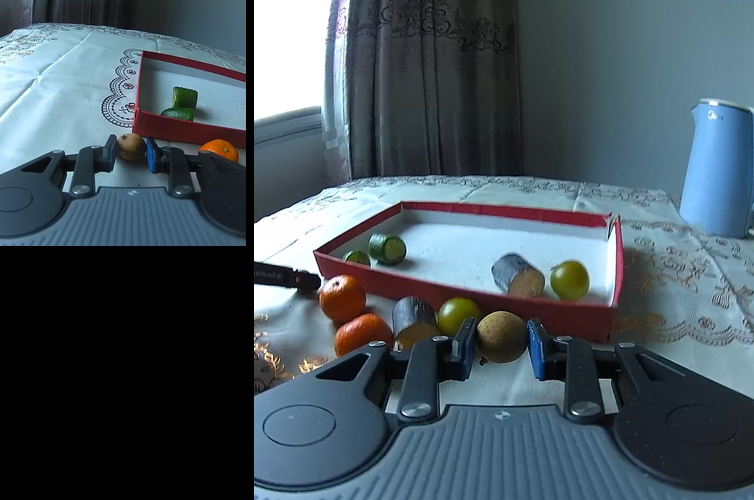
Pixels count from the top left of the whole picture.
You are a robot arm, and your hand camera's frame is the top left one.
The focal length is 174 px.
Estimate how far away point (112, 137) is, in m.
0.140
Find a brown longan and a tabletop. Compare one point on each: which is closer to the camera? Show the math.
Brown longan: at (131, 146), depth ≈ 14.2 cm
Tabletop: at (44, 90), depth ≈ 22.6 cm
Compare the depths: 14.2 < 22.6
Answer: brown longan
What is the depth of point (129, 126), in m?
0.198
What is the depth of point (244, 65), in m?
0.528
